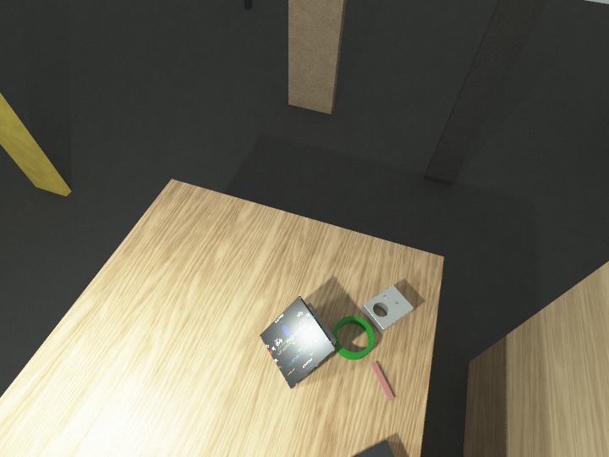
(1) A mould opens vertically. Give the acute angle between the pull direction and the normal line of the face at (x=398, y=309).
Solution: Around 1 degree
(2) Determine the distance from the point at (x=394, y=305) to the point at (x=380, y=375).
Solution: Around 16.1cm
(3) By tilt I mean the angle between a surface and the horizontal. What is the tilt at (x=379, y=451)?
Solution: Around 0 degrees
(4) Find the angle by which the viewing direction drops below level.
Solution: Around 54 degrees
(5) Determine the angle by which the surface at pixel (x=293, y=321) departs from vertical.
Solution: Around 50 degrees
